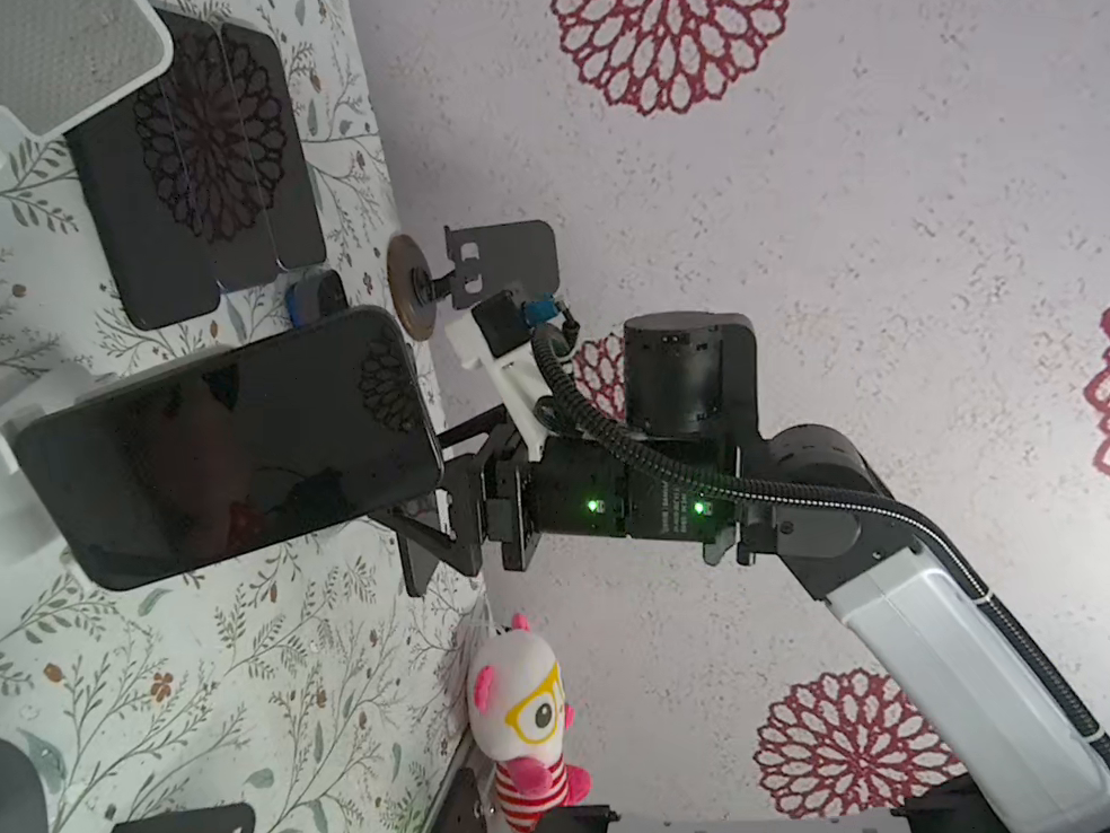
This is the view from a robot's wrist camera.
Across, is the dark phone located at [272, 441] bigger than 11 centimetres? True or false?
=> False.
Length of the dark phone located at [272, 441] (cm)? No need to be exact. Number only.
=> 14
